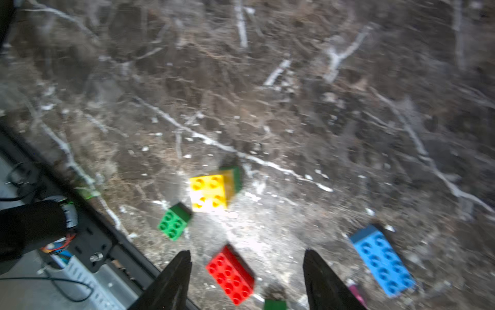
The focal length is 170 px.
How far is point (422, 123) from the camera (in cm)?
19.6
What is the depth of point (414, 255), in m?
0.206
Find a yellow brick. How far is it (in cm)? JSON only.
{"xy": [209, 192], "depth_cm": 18.7}
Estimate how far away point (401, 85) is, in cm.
19.8
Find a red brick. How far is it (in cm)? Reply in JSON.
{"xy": [230, 273], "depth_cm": 23.0}
